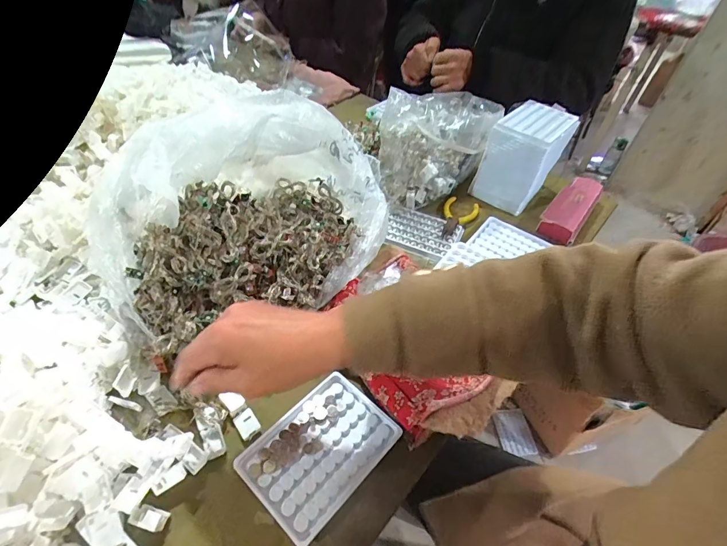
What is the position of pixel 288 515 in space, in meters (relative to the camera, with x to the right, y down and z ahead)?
(-0.062, 0.200, 0.320)

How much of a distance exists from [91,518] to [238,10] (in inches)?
36.57

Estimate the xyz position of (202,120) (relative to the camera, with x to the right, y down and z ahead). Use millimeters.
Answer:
(-159, -152, 384)

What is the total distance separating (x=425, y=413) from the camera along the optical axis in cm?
37.3

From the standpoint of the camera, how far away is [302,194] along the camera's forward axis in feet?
1.675

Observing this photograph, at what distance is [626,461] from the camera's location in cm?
98.6

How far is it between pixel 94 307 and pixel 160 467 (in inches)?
8.35

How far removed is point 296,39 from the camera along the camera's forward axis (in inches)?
45.61

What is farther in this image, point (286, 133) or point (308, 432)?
point (286, 133)

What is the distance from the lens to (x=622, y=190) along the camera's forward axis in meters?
1.955

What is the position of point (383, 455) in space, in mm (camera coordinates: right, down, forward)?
(19, 169, 357)

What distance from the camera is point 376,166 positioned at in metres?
0.545

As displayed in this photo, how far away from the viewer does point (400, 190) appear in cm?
59.4

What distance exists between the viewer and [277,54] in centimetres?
90.2

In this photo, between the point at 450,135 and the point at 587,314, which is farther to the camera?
the point at 450,135

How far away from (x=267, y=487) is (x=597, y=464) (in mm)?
1018

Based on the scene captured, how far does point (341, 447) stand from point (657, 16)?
7.102 feet

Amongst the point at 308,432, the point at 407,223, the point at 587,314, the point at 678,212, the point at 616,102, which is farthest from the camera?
the point at 616,102

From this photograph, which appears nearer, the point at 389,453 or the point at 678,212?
the point at 389,453

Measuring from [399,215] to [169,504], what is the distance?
455mm

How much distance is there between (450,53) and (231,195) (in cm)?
59.6

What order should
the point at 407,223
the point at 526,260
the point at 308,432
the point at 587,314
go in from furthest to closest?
the point at 407,223
the point at 308,432
the point at 526,260
the point at 587,314

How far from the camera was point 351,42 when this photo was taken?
110.4 centimetres
